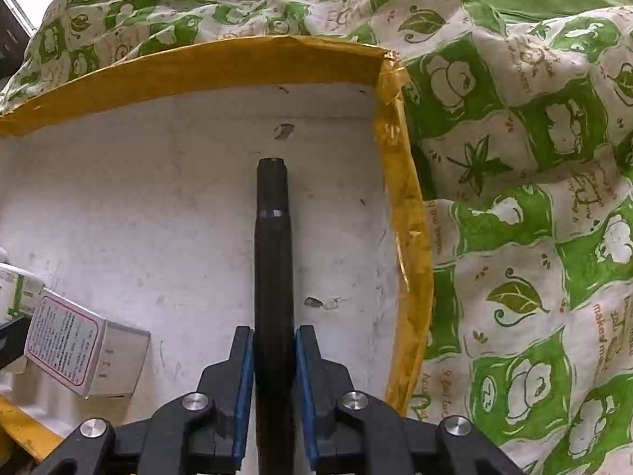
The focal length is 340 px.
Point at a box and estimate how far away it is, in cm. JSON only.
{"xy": [190, 67], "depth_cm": 14.2}
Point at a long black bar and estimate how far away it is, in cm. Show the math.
Position in the image: (273, 290)
Endpoints: (253, 338), (295, 336)
Span in the image = √((295 - 253)² + (338 - 336)²) = 42 px
True span ≈ 1.4 cm
Depth = focal length × true span / span in the image = 340 × 1.4 / 42 = 11.3 cm
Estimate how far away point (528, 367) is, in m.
0.088
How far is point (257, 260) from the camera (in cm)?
12.2
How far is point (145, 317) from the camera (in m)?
0.146
